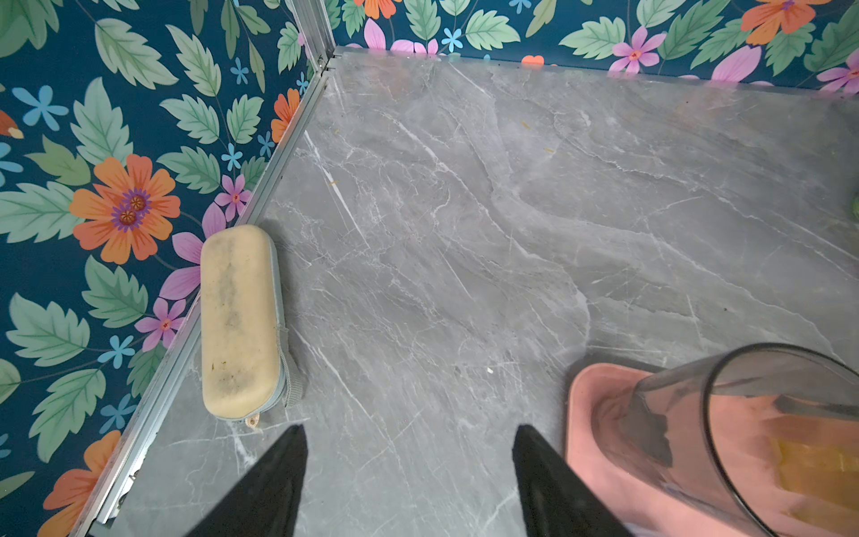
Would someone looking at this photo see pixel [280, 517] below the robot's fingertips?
Yep
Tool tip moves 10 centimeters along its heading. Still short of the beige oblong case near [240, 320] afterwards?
Yep
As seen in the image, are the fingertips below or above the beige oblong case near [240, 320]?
Below
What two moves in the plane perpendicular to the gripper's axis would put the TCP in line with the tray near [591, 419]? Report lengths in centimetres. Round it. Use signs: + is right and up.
[16, -13]
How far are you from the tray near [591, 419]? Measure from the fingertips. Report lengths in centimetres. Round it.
24
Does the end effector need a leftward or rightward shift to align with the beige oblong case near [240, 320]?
left
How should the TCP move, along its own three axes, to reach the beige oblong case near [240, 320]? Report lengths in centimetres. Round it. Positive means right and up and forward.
[-16, -7, 17]
